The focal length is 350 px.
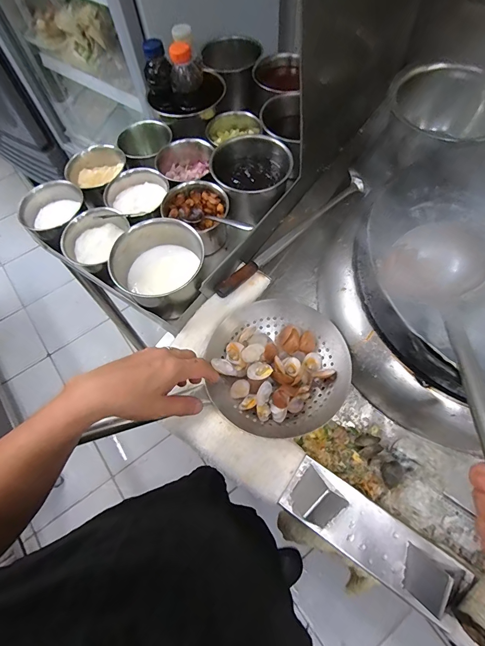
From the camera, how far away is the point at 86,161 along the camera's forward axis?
73.3 centimetres

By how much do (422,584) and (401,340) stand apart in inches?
12.55

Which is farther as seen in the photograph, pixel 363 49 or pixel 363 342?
pixel 363 49

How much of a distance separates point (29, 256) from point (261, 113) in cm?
145.9

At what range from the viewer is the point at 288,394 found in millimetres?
550

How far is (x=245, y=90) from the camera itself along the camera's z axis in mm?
871

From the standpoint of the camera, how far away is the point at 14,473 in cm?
34.3

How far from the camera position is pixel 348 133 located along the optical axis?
2.620ft

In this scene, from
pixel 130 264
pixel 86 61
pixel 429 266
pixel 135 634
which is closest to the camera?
pixel 135 634

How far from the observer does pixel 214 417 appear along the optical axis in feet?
1.82

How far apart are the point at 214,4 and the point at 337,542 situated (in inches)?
45.85

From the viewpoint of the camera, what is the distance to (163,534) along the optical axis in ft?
1.07

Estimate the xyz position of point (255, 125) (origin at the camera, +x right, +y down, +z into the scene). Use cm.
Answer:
(3.0, -44.7, 78.8)

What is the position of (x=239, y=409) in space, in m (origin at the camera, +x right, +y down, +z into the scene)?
(-0.005, 0.141, 0.568)

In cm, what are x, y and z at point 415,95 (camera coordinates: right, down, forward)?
(38.6, -50.9, 77.7)

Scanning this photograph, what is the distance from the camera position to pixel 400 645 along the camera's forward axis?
1023 mm

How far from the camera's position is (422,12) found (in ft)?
2.24

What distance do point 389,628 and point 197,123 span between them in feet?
4.89

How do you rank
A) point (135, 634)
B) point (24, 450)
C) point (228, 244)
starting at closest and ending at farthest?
point (135, 634)
point (24, 450)
point (228, 244)

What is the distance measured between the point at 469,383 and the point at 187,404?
0.31 m

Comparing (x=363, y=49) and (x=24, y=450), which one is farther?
(x=363, y=49)

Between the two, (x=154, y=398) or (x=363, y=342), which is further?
(x=363, y=342)

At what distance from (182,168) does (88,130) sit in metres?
0.87
